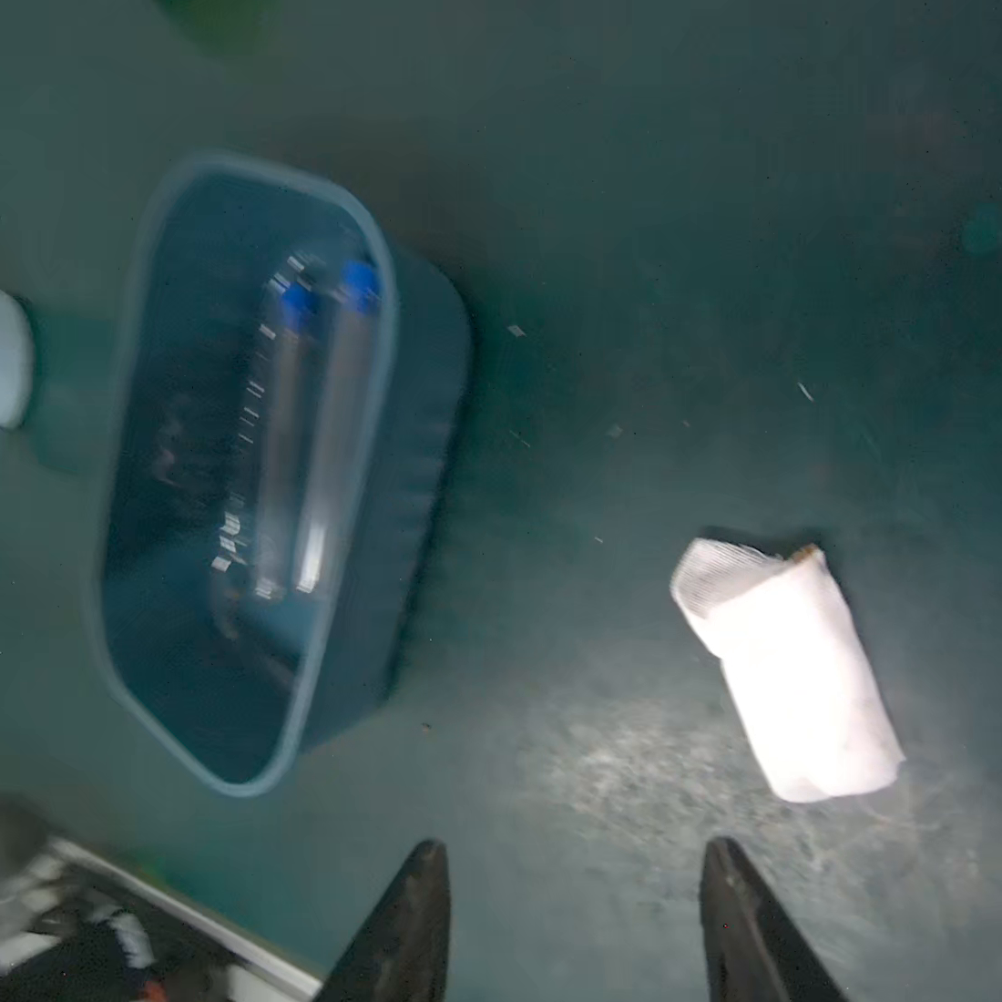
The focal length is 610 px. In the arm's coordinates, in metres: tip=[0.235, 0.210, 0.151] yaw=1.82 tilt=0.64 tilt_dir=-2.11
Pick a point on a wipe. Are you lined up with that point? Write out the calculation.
Wipe: at (787, 669)
Where the gripper would land if lowered vertically: (761, 679)
Offset right in the image: about 0.008 m
Offset up in the image: about 0.003 m
Image right, in the arm's axes = (cos(yaw), sin(yaw)) = (cos(1.82), sin(1.82)) = (-0.247, 0.969)
Image up, in the arm's axes = (-sin(yaw), cos(yaw)) = (-0.969, -0.247)
Move = offset right * image right + offset up * image up = 0.008 * (-0.247, 0.969) + 0.003 * (-0.969, -0.247) = (-0.005, 0.007) m
Goal = tip + move = (0.235, 0.210) + (-0.005, 0.007) = (0.230, 0.217) m
Length of the move = sqrt((-0.005)^2 + 0.007^2) = 0.009 m
Lined up (within 0.02 m)? 0.009 < 0.02, so yes
